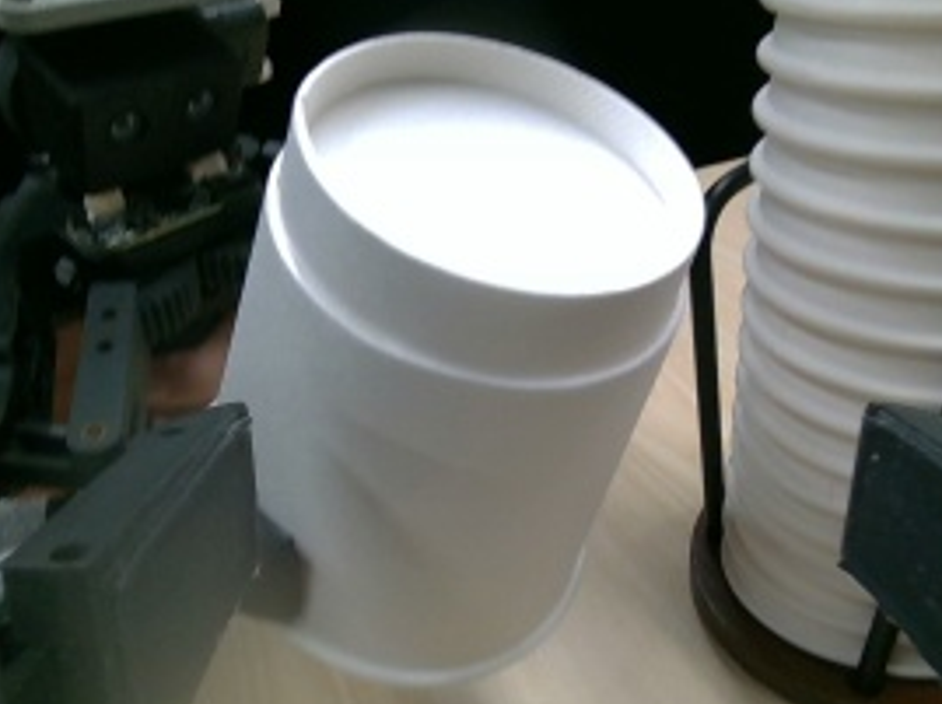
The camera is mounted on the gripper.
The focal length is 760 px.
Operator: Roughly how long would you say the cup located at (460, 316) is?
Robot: roughly 112 millimeters
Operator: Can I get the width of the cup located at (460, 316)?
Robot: roughly 62 millimeters
